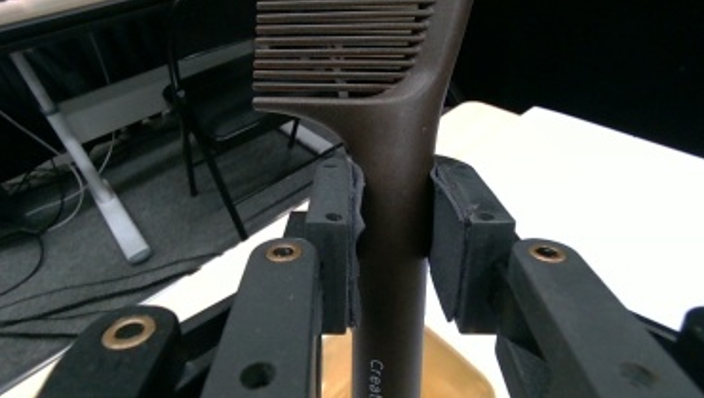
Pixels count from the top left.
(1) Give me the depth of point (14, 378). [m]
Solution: Measured from the camera, point (14, 378) is 1.007 metres away.
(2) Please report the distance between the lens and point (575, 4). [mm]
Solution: The depth of point (575, 4) is 951 millimetres.
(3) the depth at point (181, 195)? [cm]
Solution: Point (181, 195) lies at roughly 146.9 centimetres from the camera.
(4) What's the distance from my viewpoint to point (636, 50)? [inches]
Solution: Relative to the camera, point (636, 50) sits at a depth of 35.5 inches.
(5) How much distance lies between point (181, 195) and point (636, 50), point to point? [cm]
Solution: As the crow flies, point (181, 195) to point (636, 50) is 140.5 centimetres.
